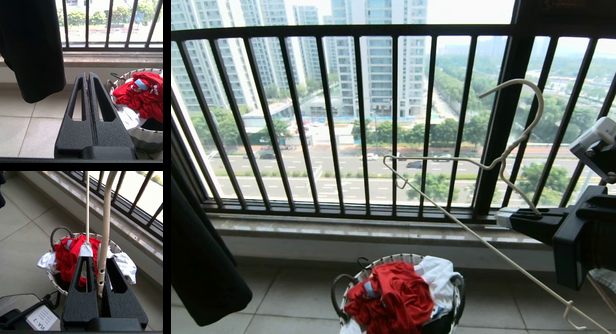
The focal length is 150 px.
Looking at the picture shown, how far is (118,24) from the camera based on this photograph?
90.0cm

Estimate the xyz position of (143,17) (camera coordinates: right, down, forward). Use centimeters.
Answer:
(35.4, -37.0, 86.6)

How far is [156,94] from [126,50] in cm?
47.8

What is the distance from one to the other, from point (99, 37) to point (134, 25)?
0.214 m

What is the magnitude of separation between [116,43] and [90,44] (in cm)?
16.8

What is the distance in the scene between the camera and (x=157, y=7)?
79.9cm

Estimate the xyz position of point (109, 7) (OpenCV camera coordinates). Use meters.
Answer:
(0.150, -0.410, 0.824)

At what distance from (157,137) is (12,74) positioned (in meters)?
0.935

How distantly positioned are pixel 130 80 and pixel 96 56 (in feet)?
1.129

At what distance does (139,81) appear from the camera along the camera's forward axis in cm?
56.8

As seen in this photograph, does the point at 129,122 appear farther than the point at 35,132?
No

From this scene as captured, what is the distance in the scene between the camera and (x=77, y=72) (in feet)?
3.233

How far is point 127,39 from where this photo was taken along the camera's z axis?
91.2 centimetres

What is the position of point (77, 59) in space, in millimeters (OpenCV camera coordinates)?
(-28, -140, 940)

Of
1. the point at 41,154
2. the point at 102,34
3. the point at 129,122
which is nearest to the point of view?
the point at 129,122

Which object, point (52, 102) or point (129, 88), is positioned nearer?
point (129, 88)

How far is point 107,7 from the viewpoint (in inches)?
32.62

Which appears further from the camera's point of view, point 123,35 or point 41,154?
point 123,35

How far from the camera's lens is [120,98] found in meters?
0.601

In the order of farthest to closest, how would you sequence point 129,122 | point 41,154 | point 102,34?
point 102,34 > point 41,154 > point 129,122

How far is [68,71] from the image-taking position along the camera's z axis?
981mm

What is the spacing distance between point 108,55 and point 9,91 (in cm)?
77.1

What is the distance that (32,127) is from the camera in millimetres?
893
